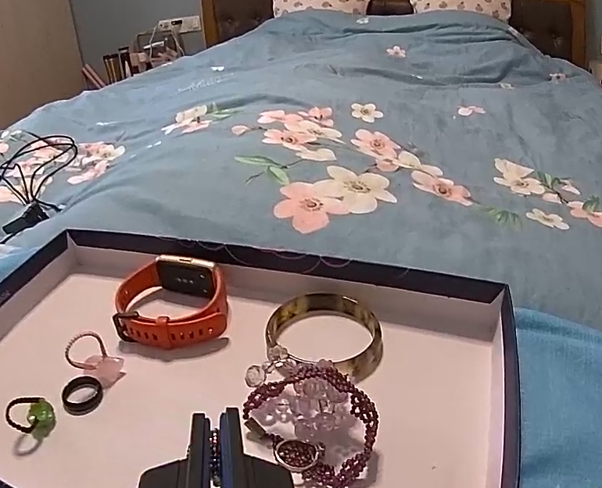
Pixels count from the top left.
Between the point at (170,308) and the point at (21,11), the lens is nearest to the point at (170,308).
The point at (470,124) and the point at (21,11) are 2437mm apart.
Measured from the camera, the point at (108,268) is 319mm away.
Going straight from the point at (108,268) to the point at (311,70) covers 942mm.
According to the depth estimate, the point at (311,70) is 1132mm from the camera.
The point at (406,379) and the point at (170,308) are 146mm apart.
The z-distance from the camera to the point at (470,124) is 913mm.
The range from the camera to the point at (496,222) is 529mm.
